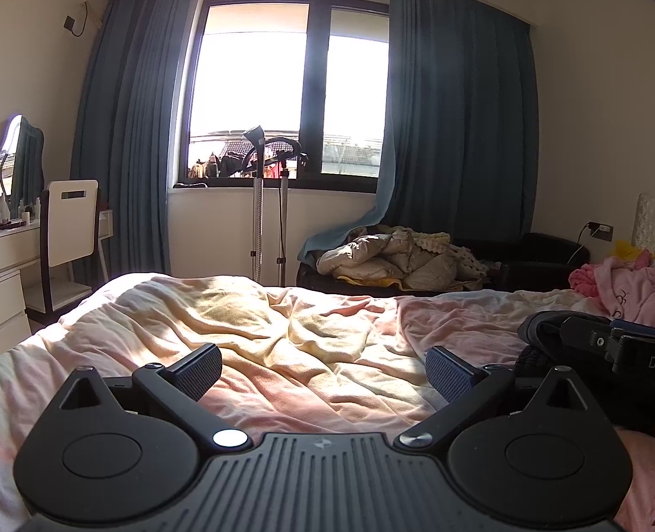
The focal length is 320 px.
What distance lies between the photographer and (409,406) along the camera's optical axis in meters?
0.350

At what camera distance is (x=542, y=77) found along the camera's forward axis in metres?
1.550

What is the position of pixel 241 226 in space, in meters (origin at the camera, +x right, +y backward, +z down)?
(-0.489, -1.752, -0.228)

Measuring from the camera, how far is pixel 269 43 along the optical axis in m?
1.671

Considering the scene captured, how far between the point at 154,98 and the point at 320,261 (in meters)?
1.352

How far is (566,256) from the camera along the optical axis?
4.724ft

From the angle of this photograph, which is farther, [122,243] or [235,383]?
[122,243]

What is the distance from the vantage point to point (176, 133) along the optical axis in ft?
5.480

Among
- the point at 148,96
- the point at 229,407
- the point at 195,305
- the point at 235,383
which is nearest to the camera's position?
the point at 229,407

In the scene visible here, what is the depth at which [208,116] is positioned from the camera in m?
1.764

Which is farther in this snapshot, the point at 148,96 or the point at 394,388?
the point at 148,96

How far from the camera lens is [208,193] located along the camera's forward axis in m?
1.702

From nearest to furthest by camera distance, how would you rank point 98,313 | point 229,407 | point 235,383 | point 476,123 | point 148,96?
point 229,407, point 235,383, point 98,313, point 148,96, point 476,123

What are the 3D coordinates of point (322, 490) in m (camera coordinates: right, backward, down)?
(-0.001, -0.046, 0.040)

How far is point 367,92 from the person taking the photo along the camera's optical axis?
1.786m

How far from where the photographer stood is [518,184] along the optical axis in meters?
1.828

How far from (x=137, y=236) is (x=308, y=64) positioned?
1477 mm

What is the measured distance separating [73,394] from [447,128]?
6.559 feet

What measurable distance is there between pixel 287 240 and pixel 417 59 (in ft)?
4.451

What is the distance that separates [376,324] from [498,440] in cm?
52.5

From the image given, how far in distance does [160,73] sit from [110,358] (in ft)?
5.909

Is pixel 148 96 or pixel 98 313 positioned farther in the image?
pixel 148 96

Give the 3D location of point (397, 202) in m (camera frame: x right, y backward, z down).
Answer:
(0.397, -1.733, -0.358)
